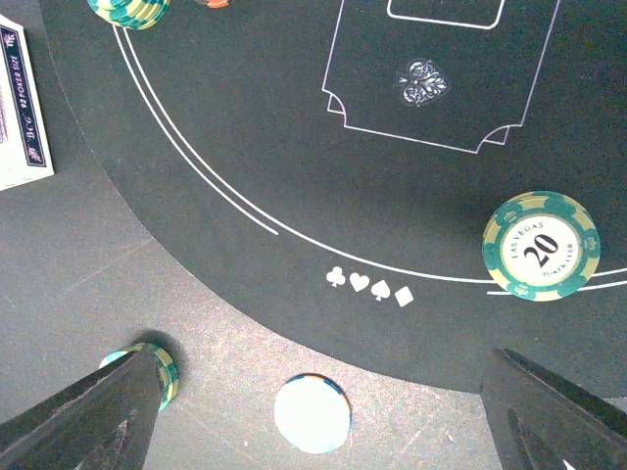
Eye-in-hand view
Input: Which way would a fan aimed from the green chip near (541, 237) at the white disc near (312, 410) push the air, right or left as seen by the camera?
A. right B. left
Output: B. left
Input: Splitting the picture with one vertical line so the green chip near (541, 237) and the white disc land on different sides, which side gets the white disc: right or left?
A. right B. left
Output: B. left
